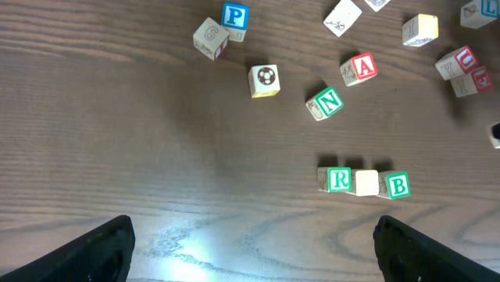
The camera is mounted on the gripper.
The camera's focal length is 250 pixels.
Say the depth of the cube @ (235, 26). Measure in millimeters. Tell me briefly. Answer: In this image, the depth of the cube @ (235, 26) is roughly 294 millimeters.
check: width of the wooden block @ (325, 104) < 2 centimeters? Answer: No.
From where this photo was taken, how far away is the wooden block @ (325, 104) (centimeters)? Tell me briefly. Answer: Looking through the camera, the wooden block @ (325, 104) is about 30.5 centimeters away.
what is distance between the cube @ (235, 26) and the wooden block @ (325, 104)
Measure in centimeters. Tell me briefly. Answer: As the crow flies, the cube @ (235, 26) to the wooden block @ (325, 104) is 14.0 centimeters.
